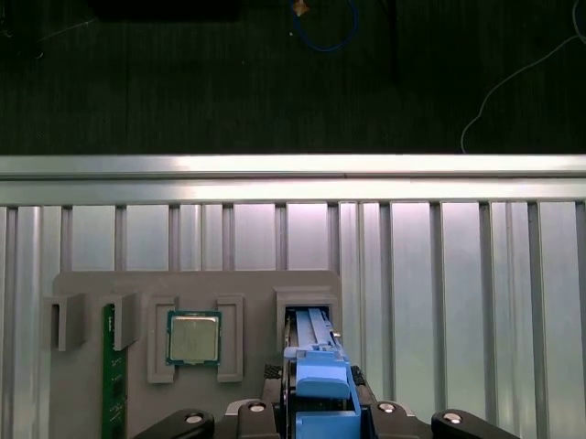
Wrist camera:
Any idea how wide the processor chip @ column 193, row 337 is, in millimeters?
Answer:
about 36 mm
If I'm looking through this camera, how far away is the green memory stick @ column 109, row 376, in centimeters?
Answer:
about 23.5 cm
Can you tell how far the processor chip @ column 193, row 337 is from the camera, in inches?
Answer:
about 9.7 in
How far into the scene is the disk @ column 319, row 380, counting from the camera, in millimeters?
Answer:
about 118 mm
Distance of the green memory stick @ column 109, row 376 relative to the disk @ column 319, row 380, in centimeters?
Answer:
about 18.0 cm
